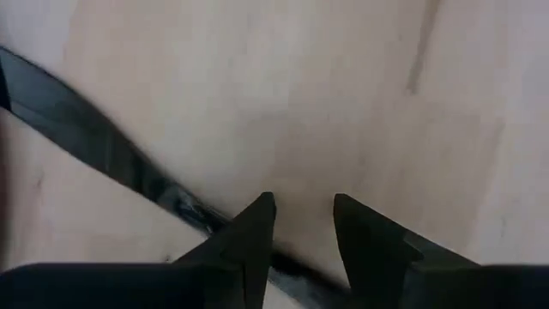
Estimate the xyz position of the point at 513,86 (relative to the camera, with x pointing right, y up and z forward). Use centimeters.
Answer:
(9.4, 2.7, 10.8)

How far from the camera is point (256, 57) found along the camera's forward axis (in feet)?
0.35

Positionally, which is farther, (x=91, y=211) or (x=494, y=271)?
(x=91, y=211)

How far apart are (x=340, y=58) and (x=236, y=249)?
0.08 m

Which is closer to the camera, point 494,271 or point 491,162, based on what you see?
point 494,271

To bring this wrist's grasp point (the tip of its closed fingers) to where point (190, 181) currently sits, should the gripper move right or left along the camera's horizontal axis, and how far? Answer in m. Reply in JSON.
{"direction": "left", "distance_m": 0.044}

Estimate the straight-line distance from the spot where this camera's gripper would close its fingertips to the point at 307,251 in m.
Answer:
0.02

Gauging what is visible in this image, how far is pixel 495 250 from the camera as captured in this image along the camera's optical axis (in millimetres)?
112

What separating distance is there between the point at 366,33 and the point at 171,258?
0.382ft

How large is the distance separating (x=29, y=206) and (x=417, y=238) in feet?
0.45

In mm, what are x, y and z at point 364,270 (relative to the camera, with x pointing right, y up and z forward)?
(25, -32, 77)

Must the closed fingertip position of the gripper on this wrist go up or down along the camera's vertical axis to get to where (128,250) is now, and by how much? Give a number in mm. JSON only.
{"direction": "down", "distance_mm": 19}

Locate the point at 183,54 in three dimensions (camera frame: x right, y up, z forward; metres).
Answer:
(-0.035, 0.039, 0.106)

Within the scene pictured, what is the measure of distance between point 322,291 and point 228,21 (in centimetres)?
11.2

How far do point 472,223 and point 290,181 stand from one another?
0.08 meters

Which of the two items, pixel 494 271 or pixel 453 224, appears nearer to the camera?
pixel 494 271

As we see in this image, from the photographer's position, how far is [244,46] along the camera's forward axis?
10.6 cm

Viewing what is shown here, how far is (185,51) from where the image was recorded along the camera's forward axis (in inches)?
4.15

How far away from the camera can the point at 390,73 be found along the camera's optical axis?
0.351 feet

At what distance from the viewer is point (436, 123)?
108mm

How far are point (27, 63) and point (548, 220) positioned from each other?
0.21 meters

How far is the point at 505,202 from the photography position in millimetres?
111

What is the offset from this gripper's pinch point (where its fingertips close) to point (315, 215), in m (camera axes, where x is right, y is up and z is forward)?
(0.005, -0.005, 0.001)

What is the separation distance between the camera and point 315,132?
4.25 inches

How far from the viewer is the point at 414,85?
107mm
